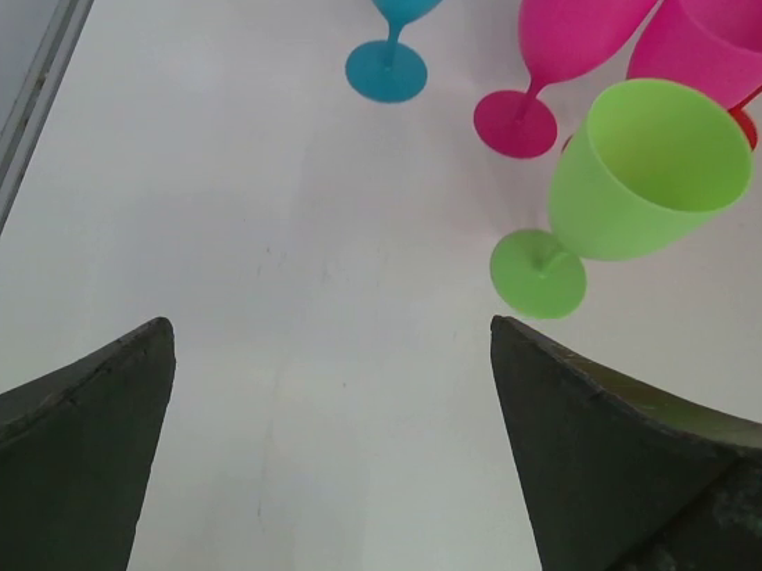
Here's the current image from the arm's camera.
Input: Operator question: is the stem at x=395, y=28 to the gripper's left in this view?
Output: No
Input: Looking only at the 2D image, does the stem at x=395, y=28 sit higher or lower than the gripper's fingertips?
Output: Higher
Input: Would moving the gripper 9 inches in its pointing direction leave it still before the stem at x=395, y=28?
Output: Yes
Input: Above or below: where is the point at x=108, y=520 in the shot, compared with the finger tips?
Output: Below
